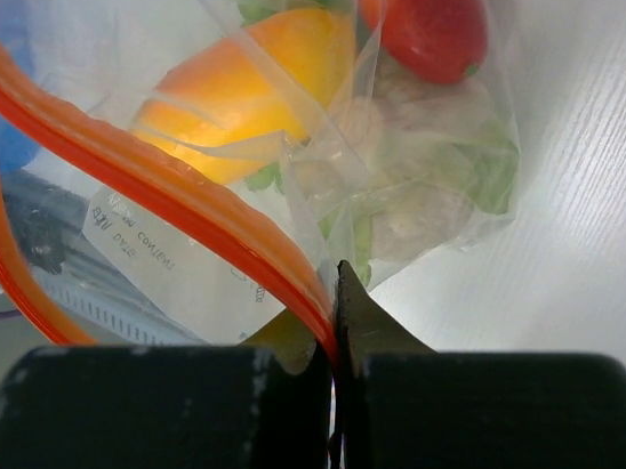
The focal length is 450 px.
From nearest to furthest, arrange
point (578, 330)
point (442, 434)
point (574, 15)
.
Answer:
point (442, 434) → point (574, 15) → point (578, 330)

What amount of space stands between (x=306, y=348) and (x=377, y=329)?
1.8 centimetres

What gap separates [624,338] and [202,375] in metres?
0.318

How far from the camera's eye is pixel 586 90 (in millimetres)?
219

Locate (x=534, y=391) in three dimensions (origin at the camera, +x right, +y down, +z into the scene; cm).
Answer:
(1.5, 1.1, 3.0)

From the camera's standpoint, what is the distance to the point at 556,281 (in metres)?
0.271

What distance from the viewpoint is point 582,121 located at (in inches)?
8.89

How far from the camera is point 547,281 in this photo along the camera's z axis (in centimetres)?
27.3

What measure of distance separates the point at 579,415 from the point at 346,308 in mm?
79

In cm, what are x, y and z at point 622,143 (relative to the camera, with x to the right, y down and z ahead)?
(16.5, -4.9, 22.3)

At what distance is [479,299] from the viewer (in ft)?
0.976

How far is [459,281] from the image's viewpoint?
0.297m

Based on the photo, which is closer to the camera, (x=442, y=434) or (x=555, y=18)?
(x=442, y=434)

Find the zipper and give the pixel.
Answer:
[137, 172]

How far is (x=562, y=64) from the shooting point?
21.8cm

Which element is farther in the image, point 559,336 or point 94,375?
point 559,336

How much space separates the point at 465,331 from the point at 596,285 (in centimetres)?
9.2

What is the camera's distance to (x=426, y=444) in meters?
0.028
